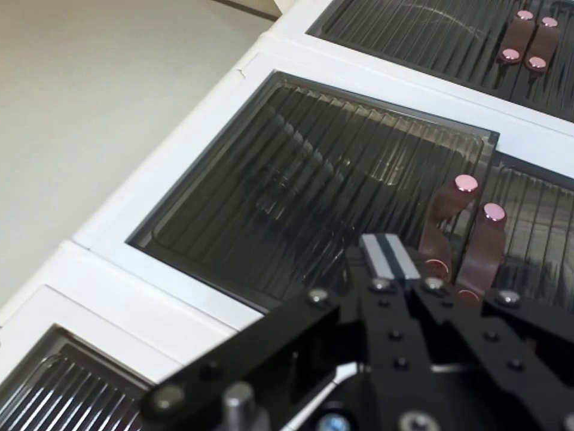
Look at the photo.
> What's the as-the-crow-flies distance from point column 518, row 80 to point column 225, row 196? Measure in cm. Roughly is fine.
29 cm
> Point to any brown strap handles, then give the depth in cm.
column 479, row 257, 27 cm
